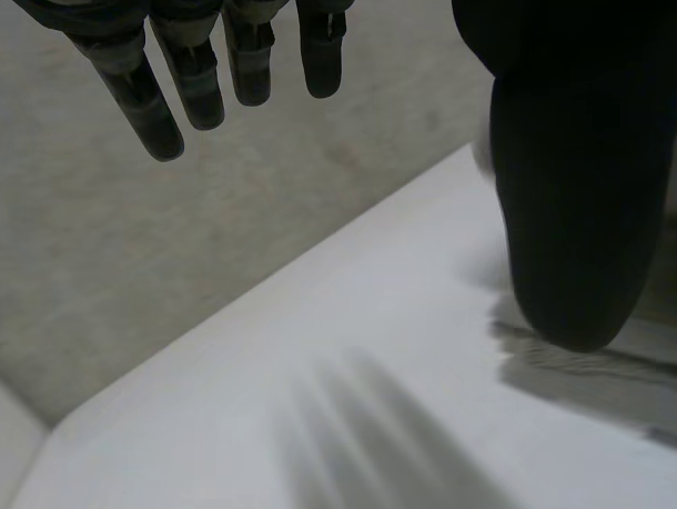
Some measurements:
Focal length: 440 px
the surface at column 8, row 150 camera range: 57 cm
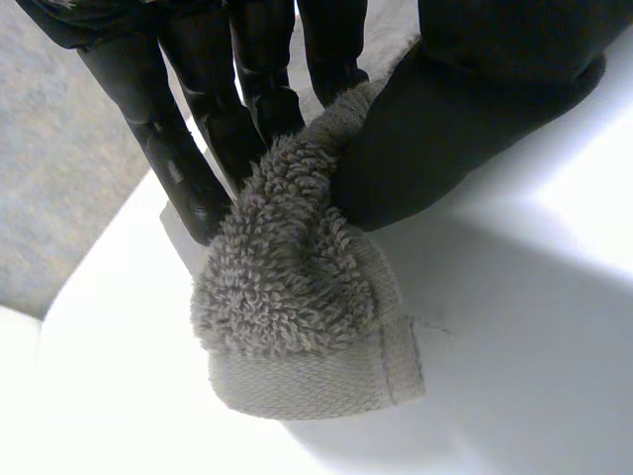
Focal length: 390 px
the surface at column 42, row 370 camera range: 47 cm
